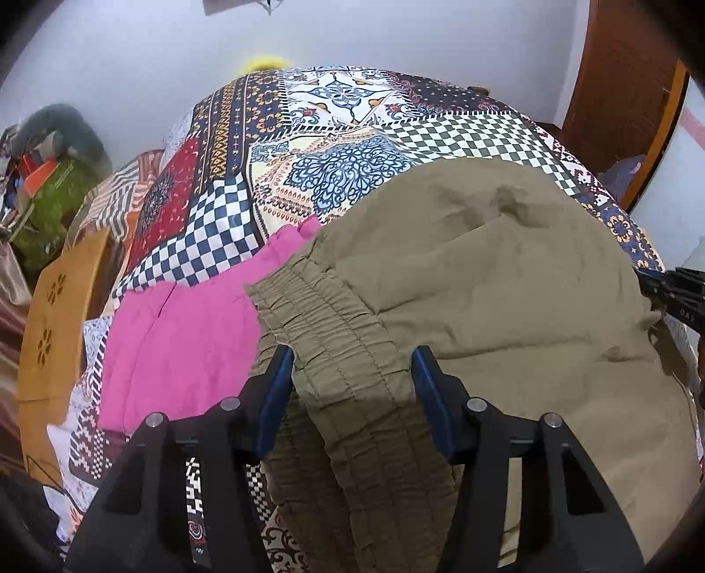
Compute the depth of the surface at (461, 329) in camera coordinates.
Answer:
Around 5.0 inches.
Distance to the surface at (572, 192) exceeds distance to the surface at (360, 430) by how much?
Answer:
Around 6.7 inches.
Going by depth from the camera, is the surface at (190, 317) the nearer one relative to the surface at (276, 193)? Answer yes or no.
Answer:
Yes.
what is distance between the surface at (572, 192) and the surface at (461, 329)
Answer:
Around 12.5 inches.
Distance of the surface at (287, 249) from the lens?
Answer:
Around 8.8 inches.
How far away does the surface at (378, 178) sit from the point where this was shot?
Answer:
Around 9.1 inches.
